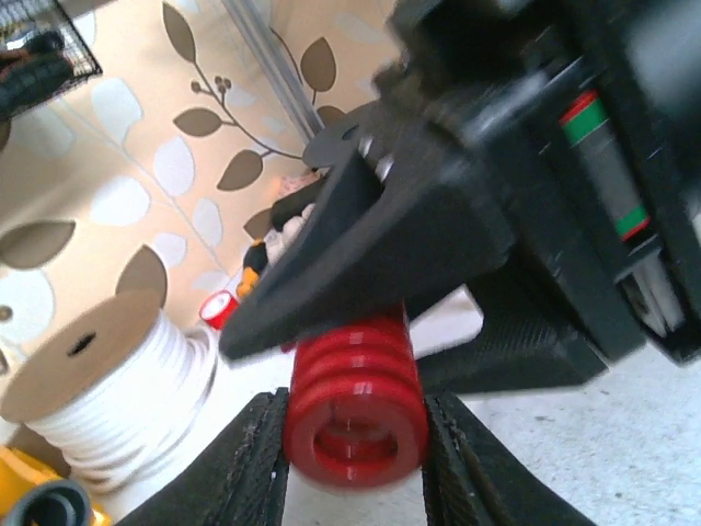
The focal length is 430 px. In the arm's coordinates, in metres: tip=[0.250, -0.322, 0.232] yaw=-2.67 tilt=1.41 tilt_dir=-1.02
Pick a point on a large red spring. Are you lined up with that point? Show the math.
Large red spring: pixel (356, 426)
Spot straight below the gripper: (360, 418)
Error right in the image ≈ 0.000 m
Error up in the image ≈ -0.003 m
Image right, in the arm's axes = (cos(yaw), sin(yaw)) = (cos(-2.67), sin(-2.67)) = (-0.891, -0.454)
Image up, in the arm's axes = (-sin(yaw), cos(yaw)) = (0.454, -0.891)
Move = error right × image right + error up × image up = 0.000 × (-0.891, -0.454) + (-0.003) × (0.454, -0.891) = (-0.001, 0.003) m
New position = tip + move = (0.250, -0.322) + (-0.001, 0.003) = (0.249, -0.319) m
Length of the move = √((-0.001)² + 0.003²) = 0.003 m
Lined up (within 0.02 m)? 0.003 < 0.02, so yes
